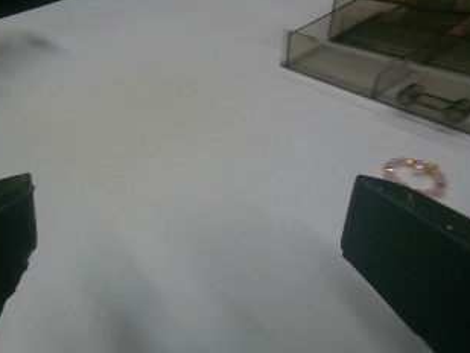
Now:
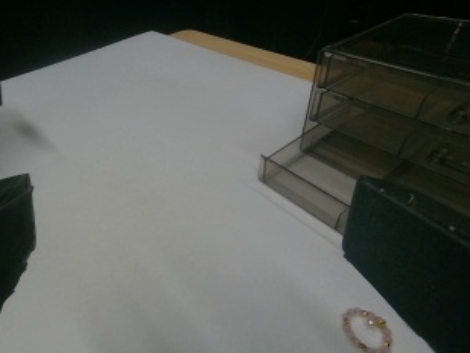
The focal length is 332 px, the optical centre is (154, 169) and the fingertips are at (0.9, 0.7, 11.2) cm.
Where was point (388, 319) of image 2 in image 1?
[440, 164]
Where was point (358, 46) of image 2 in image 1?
out of view
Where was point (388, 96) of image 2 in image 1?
out of view
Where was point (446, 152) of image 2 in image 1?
out of view
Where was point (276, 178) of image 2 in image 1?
[300, 63]
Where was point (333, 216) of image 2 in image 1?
[369, 88]
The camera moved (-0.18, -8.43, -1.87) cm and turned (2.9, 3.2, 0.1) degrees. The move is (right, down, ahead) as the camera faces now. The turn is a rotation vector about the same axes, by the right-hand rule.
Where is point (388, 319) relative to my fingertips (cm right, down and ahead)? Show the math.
Match in image 1: (440, 164)
Lens distortion: small
Corrected for the turn = (440, 164) rotated by (-2.9, -3.2, -0.1) degrees = (409, 180)
Shift in y = 180 − 319 = -139 px
Pixels from centre = 180 − 169 = 11 px
Depth = (focal length × move down − pixels from centre × move ahead) ÷ shift = (332 × (-8.43) − 11 × (-1.87)) ÷ (-139) = (-2798.76 − (-20.57)) ÷ (-139) = -2778.19 ÷ (-139) = 20.0 cm
Right of the camera = (x − centre x) × depth ÷ focal length = (388 − 154) × 20.0 ÷ 332 = 14.1 cm
Down from the camera = (y − centre y) × depth ÷ focal length = (319 − 169) × 20.0 ÷ 332 = 9.0 cm
Offset = (right, down, depth) − fingertips = (14.1, 9.0, 20.0) − (0.9, 0.7, 11.2) = (13.2, 8.3, 8.8) cm
Would the fingertips close on that exact spot? no
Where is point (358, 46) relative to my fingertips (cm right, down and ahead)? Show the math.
Match in image 1: out of view, so can't triangulate
Depth by eye ≈ 28.6 cm
Right of the camera ≈ 17.7 cm
Down from the camera ≈ -10.8 cm
Offset = (right, down, depth) − fingertips = (17.7, -10.8, 28.6) − (0.9, 0.7, 11.2) = (16.8, -11.5, 17.4) cm
Would the fingertips close on that exact spot? no
